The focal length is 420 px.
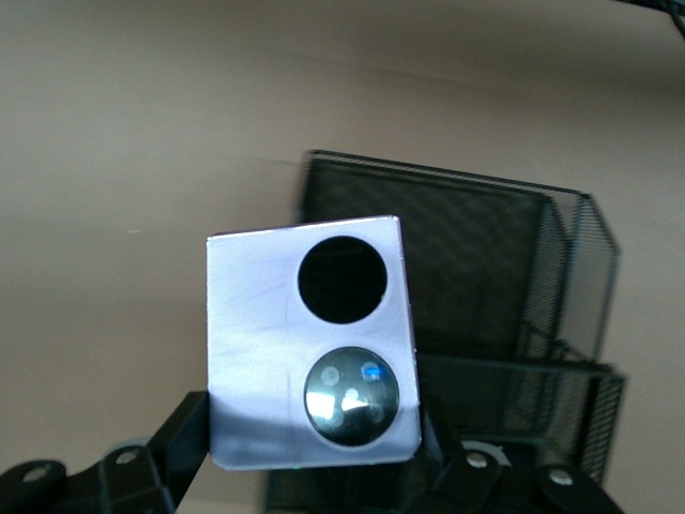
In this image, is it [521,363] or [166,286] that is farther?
[166,286]

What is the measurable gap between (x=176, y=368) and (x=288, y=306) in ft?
1.07

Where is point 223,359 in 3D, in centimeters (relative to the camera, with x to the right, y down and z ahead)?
(-4.4, 3.6, 15.0)

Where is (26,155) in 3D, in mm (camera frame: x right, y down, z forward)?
(-303, -98, 390)

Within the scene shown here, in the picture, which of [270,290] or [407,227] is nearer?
[270,290]

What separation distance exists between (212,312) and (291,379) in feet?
0.13

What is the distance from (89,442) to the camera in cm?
42.7

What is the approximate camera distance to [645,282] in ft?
1.46

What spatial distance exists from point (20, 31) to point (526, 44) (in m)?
0.48

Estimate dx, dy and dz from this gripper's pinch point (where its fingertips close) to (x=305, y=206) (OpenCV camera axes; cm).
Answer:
(-2.8, -11.1, 24.4)

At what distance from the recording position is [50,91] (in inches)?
15.15

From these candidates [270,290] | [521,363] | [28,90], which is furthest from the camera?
[28,90]

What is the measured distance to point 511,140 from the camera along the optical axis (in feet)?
1.36

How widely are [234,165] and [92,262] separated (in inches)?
6.72

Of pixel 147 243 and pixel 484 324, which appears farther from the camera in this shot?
pixel 484 324

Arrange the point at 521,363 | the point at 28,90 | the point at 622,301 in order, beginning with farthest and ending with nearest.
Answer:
1. the point at 622,301
2. the point at 28,90
3. the point at 521,363

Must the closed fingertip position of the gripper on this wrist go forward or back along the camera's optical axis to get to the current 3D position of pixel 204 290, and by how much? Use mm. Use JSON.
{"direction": "forward", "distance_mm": 252}

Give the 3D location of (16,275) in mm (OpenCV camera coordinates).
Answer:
(-323, 17, 402)

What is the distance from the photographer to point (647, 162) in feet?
1.40

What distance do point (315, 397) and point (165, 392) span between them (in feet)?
1.13

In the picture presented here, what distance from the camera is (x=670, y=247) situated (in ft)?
1.45

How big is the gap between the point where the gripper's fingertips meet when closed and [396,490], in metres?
0.24

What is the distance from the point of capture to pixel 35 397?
16.45 inches

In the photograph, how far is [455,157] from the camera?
414 mm

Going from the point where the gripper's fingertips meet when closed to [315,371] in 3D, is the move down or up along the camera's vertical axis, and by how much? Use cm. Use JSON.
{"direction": "up", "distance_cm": 2.0}

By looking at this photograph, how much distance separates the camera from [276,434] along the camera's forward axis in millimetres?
144

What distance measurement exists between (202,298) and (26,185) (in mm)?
197
